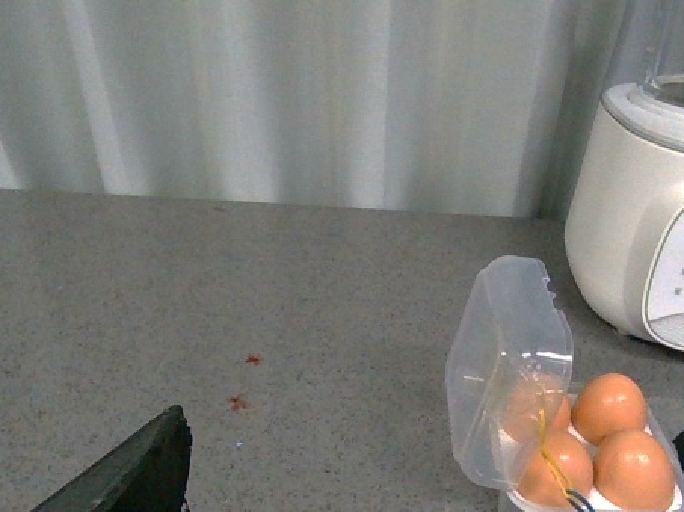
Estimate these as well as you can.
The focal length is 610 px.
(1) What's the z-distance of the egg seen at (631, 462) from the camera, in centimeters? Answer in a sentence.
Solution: In camera coordinates, the egg seen at (631, 462) has a depth of 30.9 cm.
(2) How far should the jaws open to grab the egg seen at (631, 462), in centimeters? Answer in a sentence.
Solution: The egg seen at (631, 462) measures 3.9 cm across.
